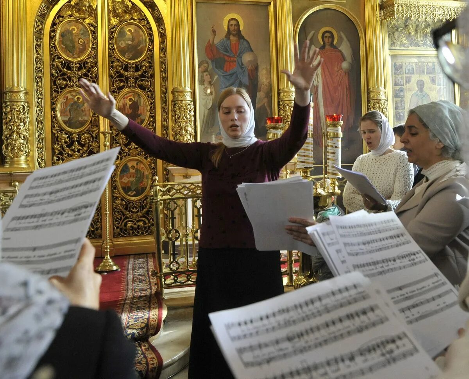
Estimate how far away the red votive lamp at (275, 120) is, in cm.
320.1
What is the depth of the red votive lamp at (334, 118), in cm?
281.6
